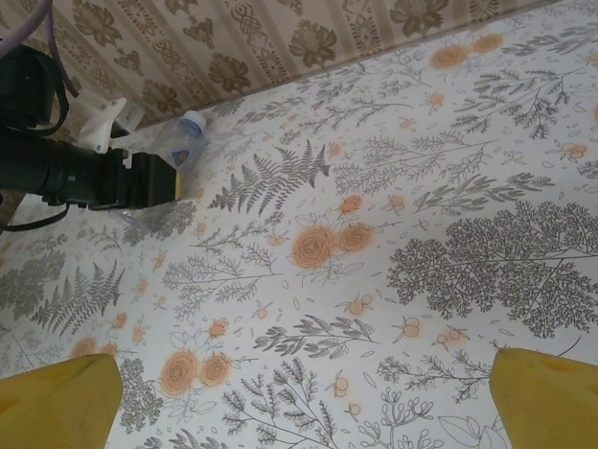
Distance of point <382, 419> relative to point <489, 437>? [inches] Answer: ~2.6 in.
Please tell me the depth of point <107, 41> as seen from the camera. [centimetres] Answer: ~55.5 cm.
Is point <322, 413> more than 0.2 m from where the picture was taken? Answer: Yes.
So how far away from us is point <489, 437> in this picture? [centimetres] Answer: ~22.5 cm.
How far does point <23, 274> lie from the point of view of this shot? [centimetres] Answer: ~56.1 cm.
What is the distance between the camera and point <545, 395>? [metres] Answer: ~0.074 m.
